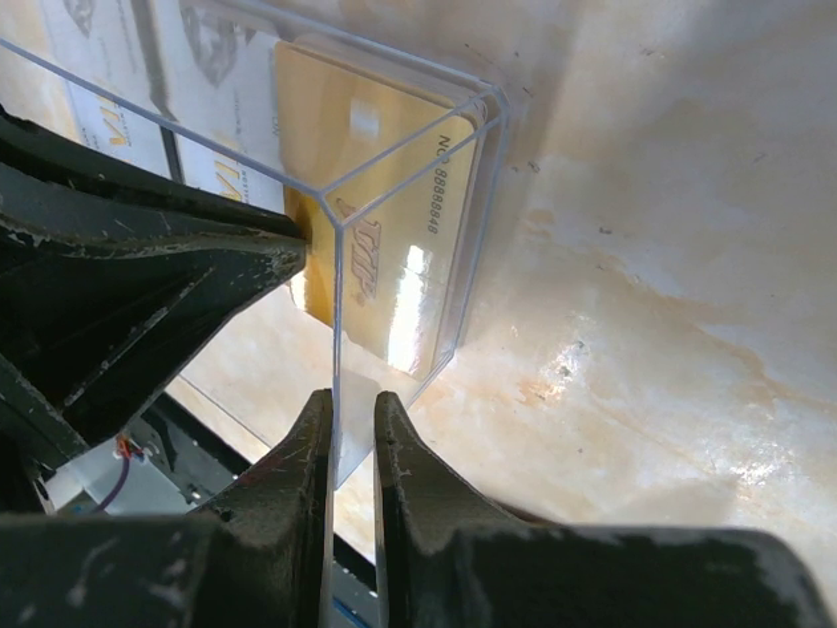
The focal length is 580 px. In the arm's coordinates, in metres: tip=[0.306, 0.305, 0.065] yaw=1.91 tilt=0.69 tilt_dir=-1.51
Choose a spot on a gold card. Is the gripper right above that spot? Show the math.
Gold card: at (351, 112)
Spot straight below the gripper: (431, 335)
Error right in the image: about -0.025 m
Error up in the image: about 0.062 m
Image right, in the arm's axes = (cos(yaw), sin(yaw)) = (cos(1.91), sin(1.91)) = (-0.333, 0.943)
Image up, in the arm's axes = (-sin(yaw), cos(yaw)) = (-0.943, -0.333)
Move = error right * image right + error up * image up = -0.025 * (-0.333, 0.943) + 0.062 * (-0.943, -0.333) = (-0.050, -0.044) m
Goal = tip + move = (0.306, 0.305) + (-0.050, -0.044) = (0.256, 0.261) m
Distance to move = sqrt((-0.050)^2 + (-0.044)^2) = 0.067 m
Lined up (within 0.02 m)? 0.067 >= 0.02, so no
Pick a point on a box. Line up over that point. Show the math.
Box: at (258, 105)
Spot straight below the gripper: (431, 335)
Error right in the image: about -0.064 m
Error up in the image: about 0.054 m
Image right, in the arm's axes = (cos(yaw), sin(yaw)) = (cos(1.91), sin(1.91)) = (-0.333, 0.943)
Image up, in the arm's axes = (-sin(yaw), cos(yaw)) = (-0.943, -0.333)
Move = error right * image right + error up * image up = -0.064 * (-0.333, 0.943) + 0.054 * (-0.943, -0.333) = (-0.030, -0.078) m
Goal = tip + move = (0.306, 0.305) + (-0.030, -0.078) = (0.276, 0.227) m
Distance to move = sqrt((-0.030)^2 + (-0.078)^2) = 0.084 m
Lined up to begin with (within 0.02 m)? 0.084 >= 0.02, so no
